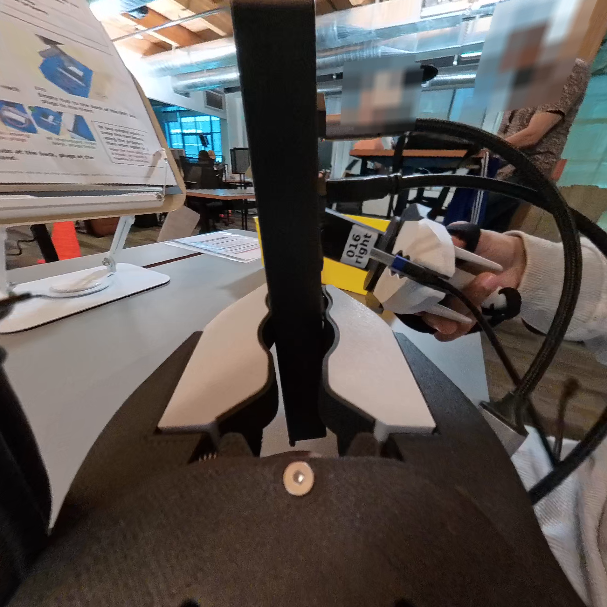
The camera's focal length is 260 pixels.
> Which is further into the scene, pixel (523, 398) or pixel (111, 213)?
pixel (111, 213)
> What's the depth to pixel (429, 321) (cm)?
18.3 cm
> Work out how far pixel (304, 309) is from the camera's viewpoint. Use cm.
9.7 cm
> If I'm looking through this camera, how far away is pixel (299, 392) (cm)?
11.2 cm
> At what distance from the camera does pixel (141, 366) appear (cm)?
25.6 cm
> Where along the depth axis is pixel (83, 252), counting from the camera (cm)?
295.3 cm
